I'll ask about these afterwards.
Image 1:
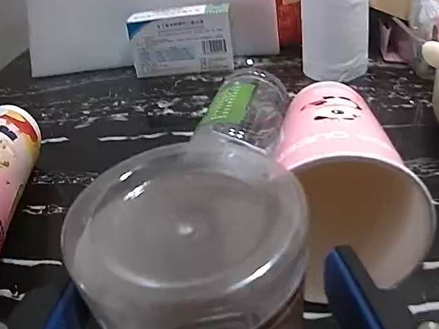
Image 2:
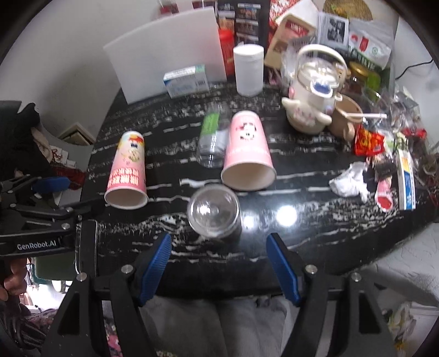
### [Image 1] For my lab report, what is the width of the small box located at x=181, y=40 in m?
0.079

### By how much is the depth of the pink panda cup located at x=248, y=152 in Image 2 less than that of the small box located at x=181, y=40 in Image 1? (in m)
0.215

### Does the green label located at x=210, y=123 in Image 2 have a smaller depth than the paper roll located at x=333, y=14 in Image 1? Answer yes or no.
yes

